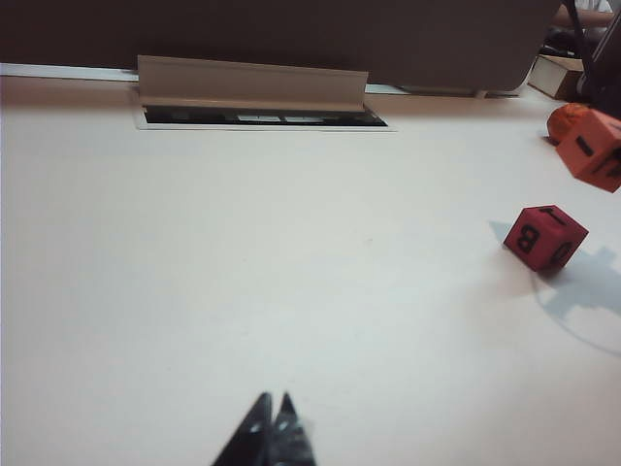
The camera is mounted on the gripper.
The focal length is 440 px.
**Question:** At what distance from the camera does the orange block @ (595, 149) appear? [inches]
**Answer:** 16.2 in

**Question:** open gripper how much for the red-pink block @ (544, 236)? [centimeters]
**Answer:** 7.2 cm

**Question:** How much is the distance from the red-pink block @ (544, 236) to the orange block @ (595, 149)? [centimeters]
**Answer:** 10.0 cm

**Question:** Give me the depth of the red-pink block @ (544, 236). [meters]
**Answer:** 0.465 m

